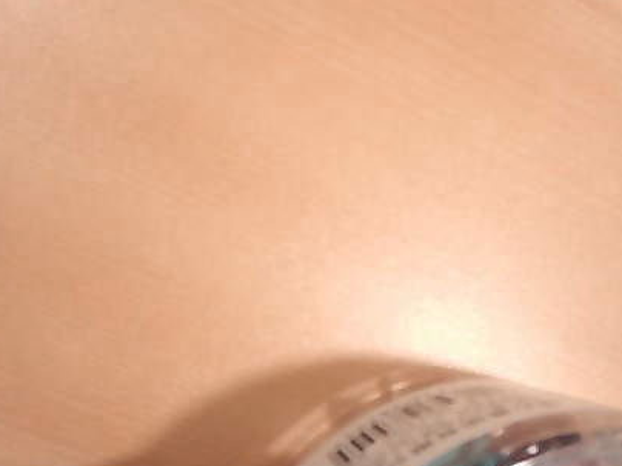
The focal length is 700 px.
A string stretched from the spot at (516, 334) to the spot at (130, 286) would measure 0.080 m.
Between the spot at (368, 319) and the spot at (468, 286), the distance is 0.023 m.
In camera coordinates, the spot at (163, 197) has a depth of 0.136 m.
